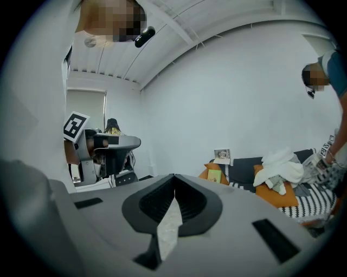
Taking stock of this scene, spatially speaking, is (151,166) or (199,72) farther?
(151,166)

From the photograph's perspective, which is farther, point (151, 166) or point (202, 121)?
point (151, 166)

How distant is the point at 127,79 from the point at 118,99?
700 millimetres

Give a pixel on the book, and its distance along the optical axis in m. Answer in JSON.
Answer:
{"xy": [214, 177], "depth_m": 0.858}

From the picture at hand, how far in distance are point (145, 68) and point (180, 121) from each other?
5.645 feet

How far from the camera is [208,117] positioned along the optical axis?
3.827 ft

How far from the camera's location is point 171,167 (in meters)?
1.717

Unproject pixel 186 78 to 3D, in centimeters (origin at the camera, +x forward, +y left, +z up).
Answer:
(135.1, -21.3, 110.9)

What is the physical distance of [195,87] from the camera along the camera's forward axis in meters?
1.255

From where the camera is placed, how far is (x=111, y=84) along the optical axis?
1.591 m

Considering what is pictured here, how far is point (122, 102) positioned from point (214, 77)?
7.105 feet

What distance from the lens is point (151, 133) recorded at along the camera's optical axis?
82.54 inches

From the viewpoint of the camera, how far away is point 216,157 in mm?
1097

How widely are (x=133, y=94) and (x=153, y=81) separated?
2.262ft

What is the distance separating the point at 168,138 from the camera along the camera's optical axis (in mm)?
1713

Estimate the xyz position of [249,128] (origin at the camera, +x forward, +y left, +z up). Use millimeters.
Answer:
(816, -932, 100)

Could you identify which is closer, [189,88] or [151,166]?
[189,88]

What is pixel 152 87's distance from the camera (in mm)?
2029
